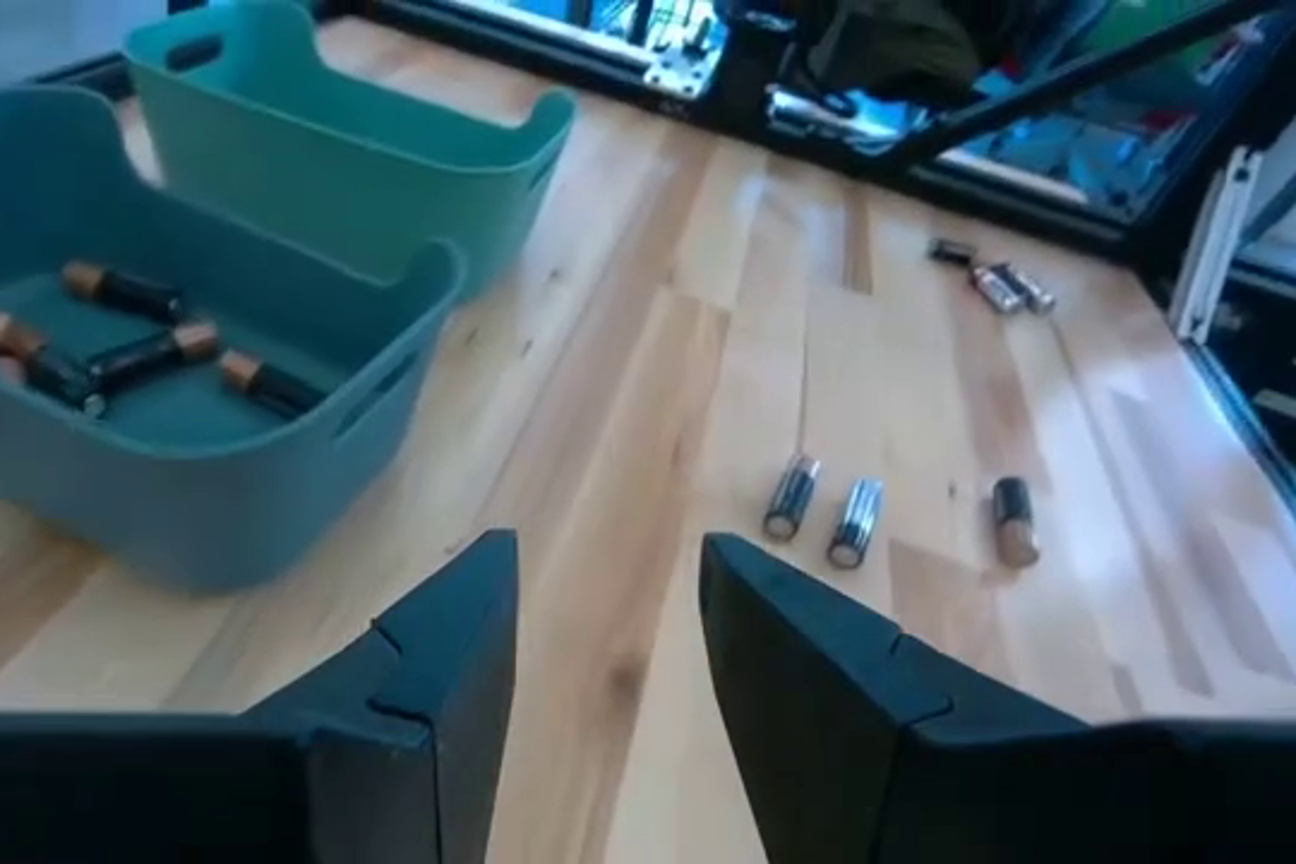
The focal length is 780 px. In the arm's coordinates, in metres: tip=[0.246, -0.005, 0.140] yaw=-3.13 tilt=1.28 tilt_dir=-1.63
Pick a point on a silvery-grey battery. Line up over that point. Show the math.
Silvery-grey battery: pixel (862, 507)
Going straight down, the gripper lands: below the image
Offset right in the image ≈ 0.152 m
Offset up in the image ≈ 0.167 m
Image right, in the arm's axes = (cos(yaw), sin(yaw)) = (cos(-3.13), sin(-3.13)) = (-1.000, -0.012)
Image up, in the arm's axes = (-sin(yaw), cos(yaw)) = (0.012, -1.000)
Move = offset right × image right + offset up × image up = 0.152 × (-1.000, -0.012) + 0.167 × (0.012, -1.000) = (-0.150, -0.169) m
Goal = tip + move = (0.246, -0.005) + (-0.150, -0.169) = (0.096, -0.174) m
Distance to move = √((-0.150)² + (-0.169)²) = 0.226 m
Already lined up (within 0.02 m)? 0.226 ≥ 0.02, so no
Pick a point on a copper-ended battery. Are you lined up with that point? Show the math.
Copper-ended battery: pixel (128, 363)
Going straight down, the gripper lands: below the image
Offset right in the image ≈ -0.147 m
Offset up in the image ≈ 0.176 m
Image right, in the arm's axes = (cos(yaw), sin(yaw)) = (cos(-3.13), sin(-3.13)) = (-1.000, -0.012)
Image up, in the arm's axes = (-sin(yaw), cos(yaw)) = (0.012, -1.000)
Move = offset right × image right + offset up × image up = -0.147 × (-1.000, -0.012) + 0.176 × (0.012, -1.000) = (0.149, -0.174) m
Goal = tip + move = (0.246, -0.005) + (0.149, -0.174) = (0.395, -0.179) m
Distance to move = √(0.149² + (-0.174)²) = 0.229 m
Lined up (within 0.02 m)? 0.229 ≥ 0.02, so no
